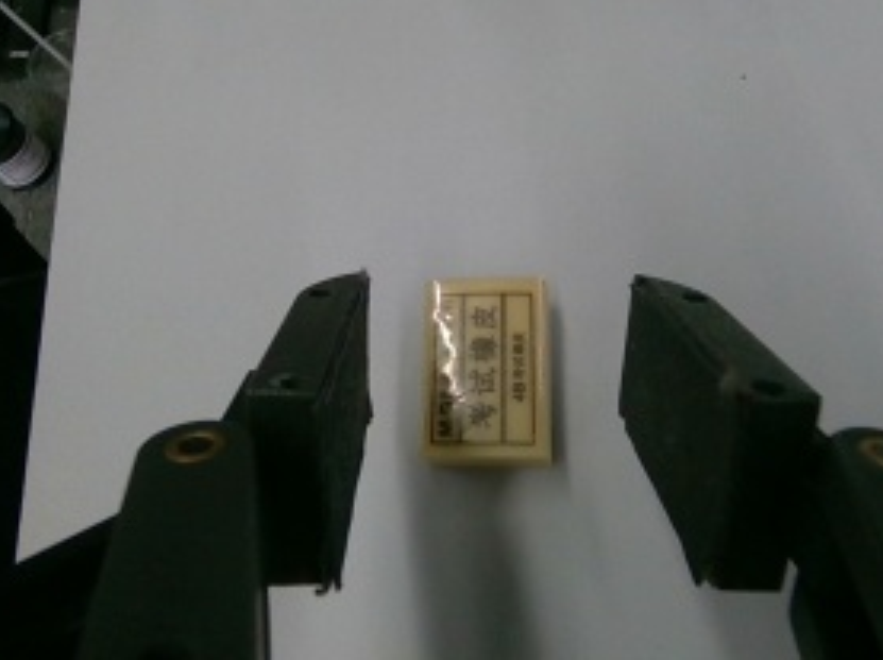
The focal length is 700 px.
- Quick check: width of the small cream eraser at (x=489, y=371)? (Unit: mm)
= 22
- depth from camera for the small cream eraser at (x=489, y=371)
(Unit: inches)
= 4.8
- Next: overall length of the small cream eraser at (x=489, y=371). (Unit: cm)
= 3.3
